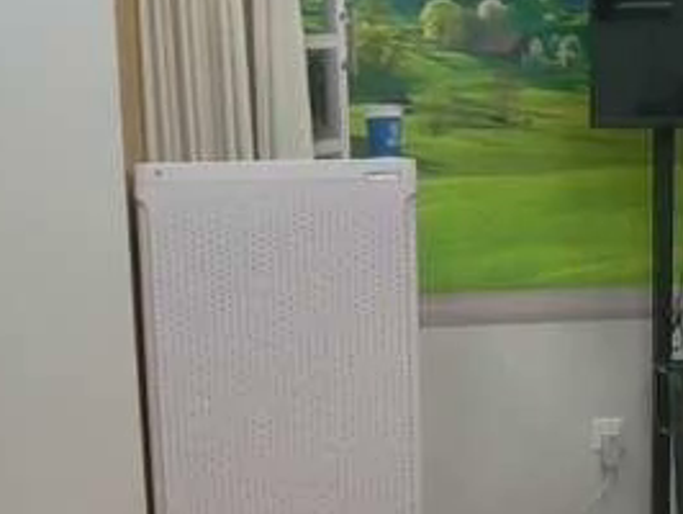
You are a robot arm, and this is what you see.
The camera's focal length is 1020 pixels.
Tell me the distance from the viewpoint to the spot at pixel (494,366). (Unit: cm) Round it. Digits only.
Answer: 255
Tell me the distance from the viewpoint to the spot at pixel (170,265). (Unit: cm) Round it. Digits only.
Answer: 202
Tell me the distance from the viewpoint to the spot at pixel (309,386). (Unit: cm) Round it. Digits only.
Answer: 203
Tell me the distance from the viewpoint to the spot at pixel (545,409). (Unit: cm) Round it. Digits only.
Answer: 256
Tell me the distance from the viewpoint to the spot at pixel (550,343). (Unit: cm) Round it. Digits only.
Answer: 256
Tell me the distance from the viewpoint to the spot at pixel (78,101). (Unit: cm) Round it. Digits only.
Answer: 201
